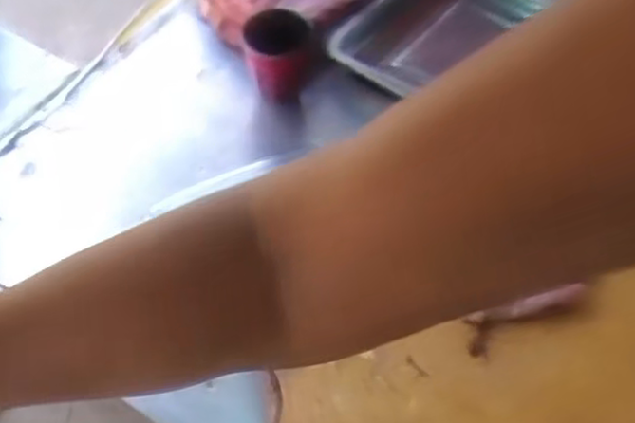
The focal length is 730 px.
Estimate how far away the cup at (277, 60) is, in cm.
91.6
